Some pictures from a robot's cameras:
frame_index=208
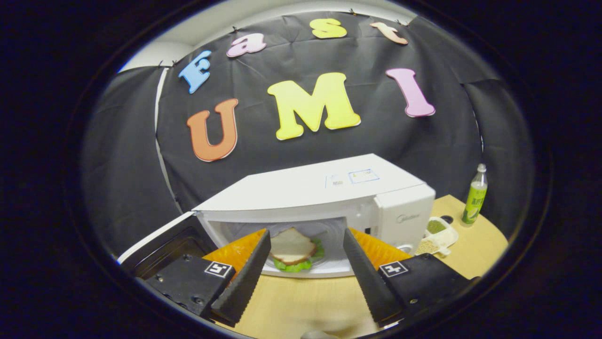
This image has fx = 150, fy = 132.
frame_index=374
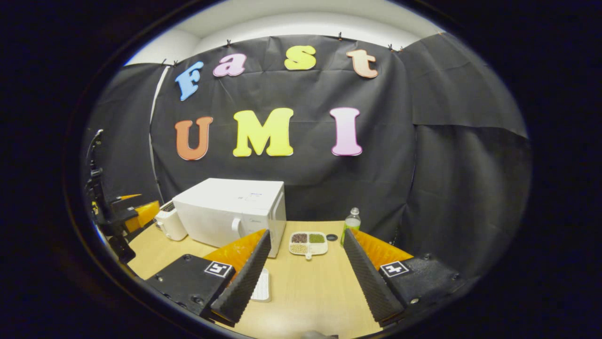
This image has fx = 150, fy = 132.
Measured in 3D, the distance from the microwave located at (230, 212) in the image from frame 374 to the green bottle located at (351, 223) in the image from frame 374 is 424 mm.
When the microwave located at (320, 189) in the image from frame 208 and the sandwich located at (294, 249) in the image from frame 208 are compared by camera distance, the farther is the sandwich.
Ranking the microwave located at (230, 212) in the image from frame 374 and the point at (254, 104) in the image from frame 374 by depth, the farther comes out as the point at (254, 104) in the image from frame 374.
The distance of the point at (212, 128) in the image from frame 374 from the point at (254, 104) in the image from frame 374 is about 302 mm.
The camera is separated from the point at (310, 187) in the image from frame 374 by 843 mm.
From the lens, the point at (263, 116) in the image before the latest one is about 581 mm away.
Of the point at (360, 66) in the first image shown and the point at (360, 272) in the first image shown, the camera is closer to the point at (360, 272) in the first image shown.
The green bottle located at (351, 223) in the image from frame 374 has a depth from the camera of 508 mm.
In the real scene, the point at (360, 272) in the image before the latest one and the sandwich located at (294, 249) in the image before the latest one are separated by 286 mm, point to point.
